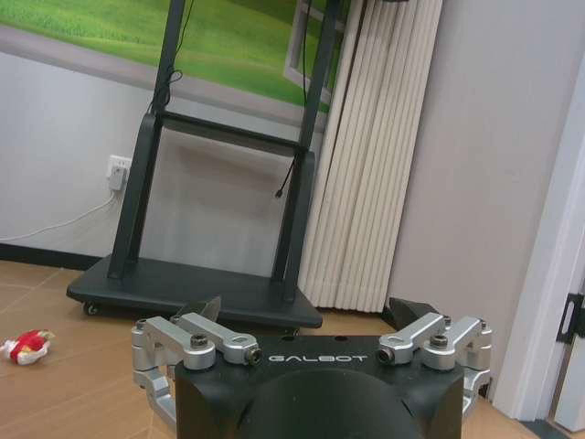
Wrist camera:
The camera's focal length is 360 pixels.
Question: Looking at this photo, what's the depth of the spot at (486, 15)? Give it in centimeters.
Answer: 119.7 centimeters.

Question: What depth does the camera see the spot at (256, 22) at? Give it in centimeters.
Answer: Approximately 134.4 centimeters.

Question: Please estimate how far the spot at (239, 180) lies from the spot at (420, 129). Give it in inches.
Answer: I get 29.6 inches.

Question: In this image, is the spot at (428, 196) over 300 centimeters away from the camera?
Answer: No

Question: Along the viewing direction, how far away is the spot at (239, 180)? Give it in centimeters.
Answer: 140.0 centimeters from the camera.

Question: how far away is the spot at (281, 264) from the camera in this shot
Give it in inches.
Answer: I'd estimate 53.1 inches.

